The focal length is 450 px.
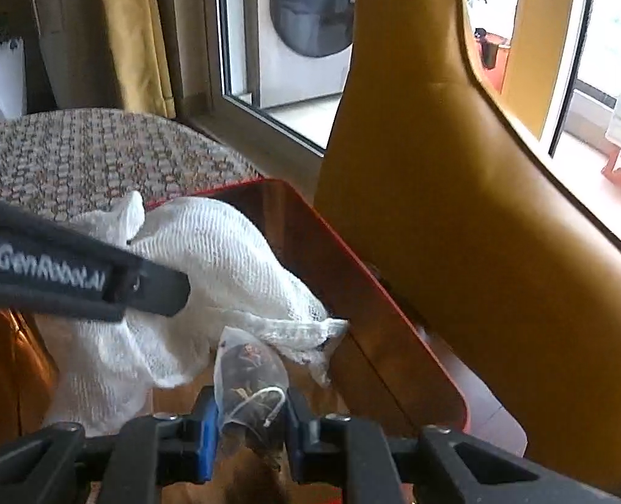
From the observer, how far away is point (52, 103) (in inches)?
62.90

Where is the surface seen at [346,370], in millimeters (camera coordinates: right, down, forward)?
(19, 60, 227)

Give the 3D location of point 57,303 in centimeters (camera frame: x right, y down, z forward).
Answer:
(-5.2, 1.0, 8.3)

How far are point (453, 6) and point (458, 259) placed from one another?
12.06 inches

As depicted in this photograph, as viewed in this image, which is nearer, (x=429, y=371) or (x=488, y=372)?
(x=429, y=371)

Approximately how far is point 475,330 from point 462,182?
164 mm

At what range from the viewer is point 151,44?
4.390ft

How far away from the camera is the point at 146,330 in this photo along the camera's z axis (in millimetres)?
166

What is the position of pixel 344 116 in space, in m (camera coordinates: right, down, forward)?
(0.051, -0.195, 0.635)

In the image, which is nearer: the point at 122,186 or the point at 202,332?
the point at 202,332

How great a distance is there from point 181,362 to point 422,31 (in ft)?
1.593

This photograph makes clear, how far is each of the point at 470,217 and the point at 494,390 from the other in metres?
0.197

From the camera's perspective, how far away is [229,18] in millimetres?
1347

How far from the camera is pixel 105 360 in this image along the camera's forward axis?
0.504 ft

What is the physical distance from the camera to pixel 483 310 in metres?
0.475

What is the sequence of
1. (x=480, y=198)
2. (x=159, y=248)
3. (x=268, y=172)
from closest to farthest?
(x=159, y=248) < (x=480, y=198) < (x=268, y=172)

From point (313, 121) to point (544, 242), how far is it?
4.546ft

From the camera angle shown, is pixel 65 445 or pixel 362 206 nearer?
pixel 65 445

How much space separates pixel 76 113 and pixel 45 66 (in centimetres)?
131.6

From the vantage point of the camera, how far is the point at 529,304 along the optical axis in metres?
0.428

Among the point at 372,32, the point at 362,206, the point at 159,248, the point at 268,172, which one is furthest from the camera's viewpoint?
the point at 268,172

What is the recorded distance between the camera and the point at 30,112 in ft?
5.192

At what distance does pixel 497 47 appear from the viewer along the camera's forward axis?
5.892 feet
